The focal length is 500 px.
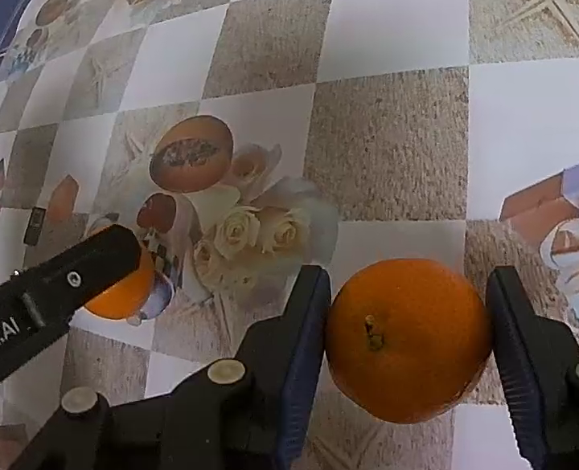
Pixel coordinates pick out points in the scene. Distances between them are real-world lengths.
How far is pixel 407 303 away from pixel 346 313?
0.01 m

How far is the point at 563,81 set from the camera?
15.0cm

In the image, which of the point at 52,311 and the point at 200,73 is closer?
the point at 52,311

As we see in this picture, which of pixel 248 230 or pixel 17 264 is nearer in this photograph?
pixel 248 230

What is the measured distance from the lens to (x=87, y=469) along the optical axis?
6.7cm

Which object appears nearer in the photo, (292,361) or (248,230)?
(292,361)

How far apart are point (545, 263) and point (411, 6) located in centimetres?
12.5

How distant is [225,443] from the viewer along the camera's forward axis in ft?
0.25

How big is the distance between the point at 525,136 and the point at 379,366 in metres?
0.10

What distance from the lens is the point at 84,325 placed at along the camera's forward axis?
0.24 meters

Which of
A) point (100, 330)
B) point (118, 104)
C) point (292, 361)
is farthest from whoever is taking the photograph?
point (118, 104)

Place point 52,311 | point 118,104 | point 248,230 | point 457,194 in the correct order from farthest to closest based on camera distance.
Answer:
1. point 118,104
2. point 248,230
3. point 457,194
4. point 52,311

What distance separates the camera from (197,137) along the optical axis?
234mm

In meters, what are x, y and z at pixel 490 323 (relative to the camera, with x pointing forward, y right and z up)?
(0.104, 0.044, -0.021)

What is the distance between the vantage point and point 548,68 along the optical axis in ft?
0.50

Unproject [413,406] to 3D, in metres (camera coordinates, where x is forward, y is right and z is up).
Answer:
(0.103, 0.026, -0.039)

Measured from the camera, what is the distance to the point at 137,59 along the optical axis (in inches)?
11.12

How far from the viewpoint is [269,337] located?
0.328 ft

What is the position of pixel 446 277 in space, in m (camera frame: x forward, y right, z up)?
(0.106, 0.035, -0.010)

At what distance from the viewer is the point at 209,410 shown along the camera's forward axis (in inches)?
3.10

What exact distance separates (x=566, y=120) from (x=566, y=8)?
52 millimetres

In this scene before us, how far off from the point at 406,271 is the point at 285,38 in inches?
6.12

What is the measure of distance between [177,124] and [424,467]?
0.19 m
